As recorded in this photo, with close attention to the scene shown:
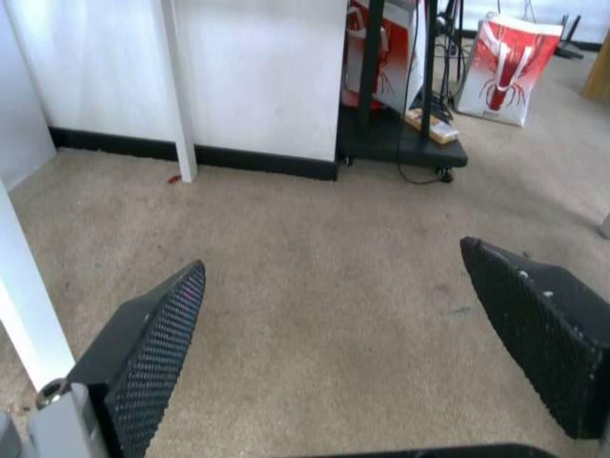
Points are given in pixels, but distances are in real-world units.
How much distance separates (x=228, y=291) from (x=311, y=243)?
22.4cm

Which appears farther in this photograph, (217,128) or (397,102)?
(397,102)

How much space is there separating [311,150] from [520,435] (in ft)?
2.293

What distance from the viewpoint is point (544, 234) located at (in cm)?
86.5

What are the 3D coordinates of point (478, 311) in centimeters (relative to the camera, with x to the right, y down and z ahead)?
(37.0, 11.9, 66.2)

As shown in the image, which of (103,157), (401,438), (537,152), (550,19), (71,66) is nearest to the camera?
(401,438)

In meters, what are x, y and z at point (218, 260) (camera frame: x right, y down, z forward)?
(-0.205, 0.040, 0.709)

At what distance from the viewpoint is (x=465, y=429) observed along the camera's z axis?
0.499 meters

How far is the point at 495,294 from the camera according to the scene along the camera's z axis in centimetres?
10.3

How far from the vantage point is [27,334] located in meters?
0.446

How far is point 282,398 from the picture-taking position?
50.8 cm

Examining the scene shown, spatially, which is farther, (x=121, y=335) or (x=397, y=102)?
(x=397, y=102)

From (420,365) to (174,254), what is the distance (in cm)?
55.9

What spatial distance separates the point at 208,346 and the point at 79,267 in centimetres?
35.3

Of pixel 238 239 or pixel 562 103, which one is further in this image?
pixel 562 103

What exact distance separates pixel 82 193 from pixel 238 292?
1.798 ft

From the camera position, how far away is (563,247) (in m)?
0.836

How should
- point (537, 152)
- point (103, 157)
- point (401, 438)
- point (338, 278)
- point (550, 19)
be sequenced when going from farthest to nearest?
1. point (550, 19)
2. point (537, 152)
3. point (103, 157)
4. point (338, 278)
5. point (401, 438)

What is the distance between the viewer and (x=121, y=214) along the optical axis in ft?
2.608

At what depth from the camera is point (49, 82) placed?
2.935 feet

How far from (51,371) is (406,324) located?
2.076ft

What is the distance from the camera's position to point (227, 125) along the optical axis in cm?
91.1

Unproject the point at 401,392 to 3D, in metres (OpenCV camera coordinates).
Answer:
(0.164, 0.200, 0.532)
